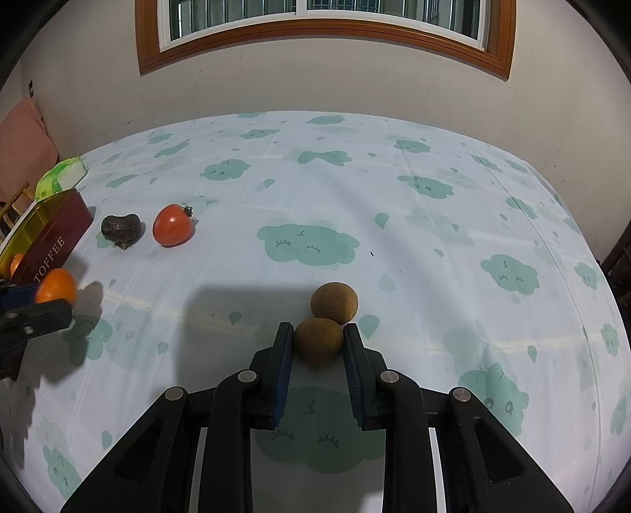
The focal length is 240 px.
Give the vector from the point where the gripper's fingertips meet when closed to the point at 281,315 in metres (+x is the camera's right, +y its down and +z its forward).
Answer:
(-0.021, -0.009, 0.008)

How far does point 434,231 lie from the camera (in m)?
0.187

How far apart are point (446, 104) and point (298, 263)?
88.4 cm

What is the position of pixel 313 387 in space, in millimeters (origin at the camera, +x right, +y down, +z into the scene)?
(-1, 60, 111)

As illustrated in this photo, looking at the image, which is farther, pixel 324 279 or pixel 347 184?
pixel 347 184

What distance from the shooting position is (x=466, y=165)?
0.291 metres

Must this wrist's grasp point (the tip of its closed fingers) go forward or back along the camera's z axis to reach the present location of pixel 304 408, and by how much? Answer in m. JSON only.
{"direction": "back", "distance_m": 0.025}

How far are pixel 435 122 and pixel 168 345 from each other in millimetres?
967

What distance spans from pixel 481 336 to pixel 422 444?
0.110 meters

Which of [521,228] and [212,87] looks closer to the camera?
[521,228]

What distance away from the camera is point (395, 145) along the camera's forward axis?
30.6cm

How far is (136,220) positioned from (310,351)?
0.186 meters

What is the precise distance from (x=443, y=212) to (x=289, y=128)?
10.73 inches

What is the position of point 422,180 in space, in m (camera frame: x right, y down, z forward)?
(0.120, -0.098, 0.243)

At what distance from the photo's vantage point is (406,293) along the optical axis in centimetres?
14.8

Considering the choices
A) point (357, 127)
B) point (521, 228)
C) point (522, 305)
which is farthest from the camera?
point (357, 127)

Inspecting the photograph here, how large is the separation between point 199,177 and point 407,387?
28.1 centimetres

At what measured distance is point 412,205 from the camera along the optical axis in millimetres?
210

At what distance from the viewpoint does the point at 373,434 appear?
0.095 m

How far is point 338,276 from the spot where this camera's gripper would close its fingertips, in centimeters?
4.3

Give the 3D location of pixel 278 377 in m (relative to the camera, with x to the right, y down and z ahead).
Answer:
(-0.014, 0.039, 0.081)

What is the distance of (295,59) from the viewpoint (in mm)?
620

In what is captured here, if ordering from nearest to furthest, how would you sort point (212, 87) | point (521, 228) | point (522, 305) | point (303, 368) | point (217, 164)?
point (303, 368)
point (522, 305)
point (521, 228)
point (217, 164)
point (212, 87)

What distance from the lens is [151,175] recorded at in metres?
0.260

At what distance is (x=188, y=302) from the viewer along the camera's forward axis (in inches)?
5.53

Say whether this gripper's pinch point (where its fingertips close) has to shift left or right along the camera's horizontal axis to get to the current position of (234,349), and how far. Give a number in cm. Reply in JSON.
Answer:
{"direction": "left", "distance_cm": 4.6}

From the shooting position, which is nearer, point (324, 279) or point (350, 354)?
point (350, 354)
